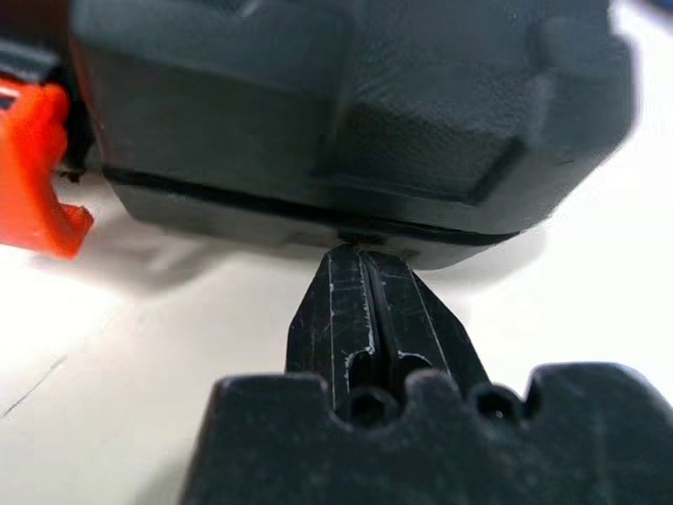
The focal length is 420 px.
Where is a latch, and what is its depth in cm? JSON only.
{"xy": [37, 168], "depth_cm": 7.0}
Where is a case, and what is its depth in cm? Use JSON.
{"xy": [347, 105], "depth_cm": 6.2}
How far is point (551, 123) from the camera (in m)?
0.066
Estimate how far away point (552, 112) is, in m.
0.066
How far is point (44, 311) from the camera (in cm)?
10.0
